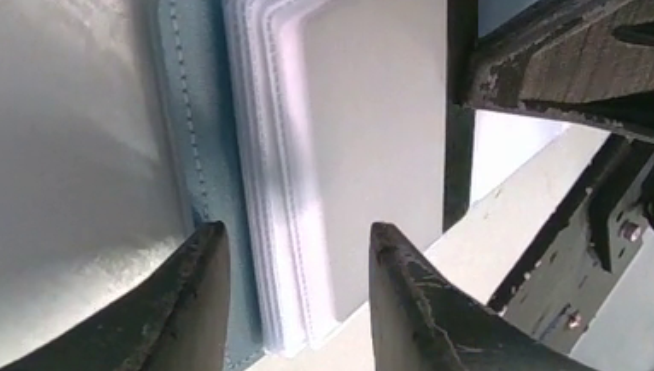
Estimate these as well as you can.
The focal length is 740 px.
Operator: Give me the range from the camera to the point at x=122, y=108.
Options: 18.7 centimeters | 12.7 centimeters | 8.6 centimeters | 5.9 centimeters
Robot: 12.7 centimeters
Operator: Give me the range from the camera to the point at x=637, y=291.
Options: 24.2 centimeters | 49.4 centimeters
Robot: 49.4 centimeters
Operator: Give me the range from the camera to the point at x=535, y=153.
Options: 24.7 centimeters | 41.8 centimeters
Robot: 24.7 centimeters
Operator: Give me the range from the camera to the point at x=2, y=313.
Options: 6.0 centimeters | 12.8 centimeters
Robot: 12.8 centimeters
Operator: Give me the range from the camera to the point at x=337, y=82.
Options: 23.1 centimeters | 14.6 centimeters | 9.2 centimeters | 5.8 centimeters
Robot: 14.6 centimeters
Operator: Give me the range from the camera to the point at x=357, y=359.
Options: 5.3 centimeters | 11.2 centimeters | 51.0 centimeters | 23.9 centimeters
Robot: 23.9 centimeters
